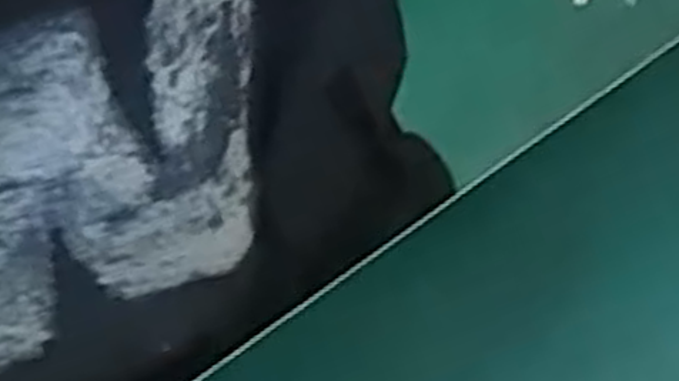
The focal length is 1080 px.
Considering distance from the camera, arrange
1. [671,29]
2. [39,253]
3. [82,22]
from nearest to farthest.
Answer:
[82,22] → [39,253] → [671,29]

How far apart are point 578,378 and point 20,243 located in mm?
215

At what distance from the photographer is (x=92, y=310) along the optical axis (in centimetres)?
43.3

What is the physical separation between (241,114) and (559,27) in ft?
3.97

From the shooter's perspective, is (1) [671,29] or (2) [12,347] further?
(1) [671,29]

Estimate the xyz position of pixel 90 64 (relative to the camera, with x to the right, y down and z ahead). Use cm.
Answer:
(-8.0, -4.1, 35.4)

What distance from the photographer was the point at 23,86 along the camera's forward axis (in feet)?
1.17

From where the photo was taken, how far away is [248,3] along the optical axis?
38.1cm

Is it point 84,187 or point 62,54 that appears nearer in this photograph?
point 62,54

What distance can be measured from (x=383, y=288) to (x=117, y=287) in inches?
4.10

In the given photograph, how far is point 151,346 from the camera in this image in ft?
1.46

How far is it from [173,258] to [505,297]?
5.11 inches

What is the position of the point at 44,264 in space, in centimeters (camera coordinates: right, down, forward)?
(-11.2, 2.8, 42.2)

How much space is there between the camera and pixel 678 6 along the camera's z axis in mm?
1494

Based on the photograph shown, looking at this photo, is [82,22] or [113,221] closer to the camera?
[82,22]

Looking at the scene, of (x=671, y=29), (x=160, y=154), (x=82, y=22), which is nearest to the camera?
(x=82, y=22)

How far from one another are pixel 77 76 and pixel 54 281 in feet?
0.34

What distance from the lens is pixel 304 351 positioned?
0.41 metres

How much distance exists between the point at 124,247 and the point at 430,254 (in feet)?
0.38

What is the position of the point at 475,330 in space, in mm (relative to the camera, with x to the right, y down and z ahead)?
(52, 54, 413)

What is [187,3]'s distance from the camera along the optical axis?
1.154 feet

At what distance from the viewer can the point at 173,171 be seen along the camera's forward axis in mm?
387

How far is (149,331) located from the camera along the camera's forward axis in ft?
1.46
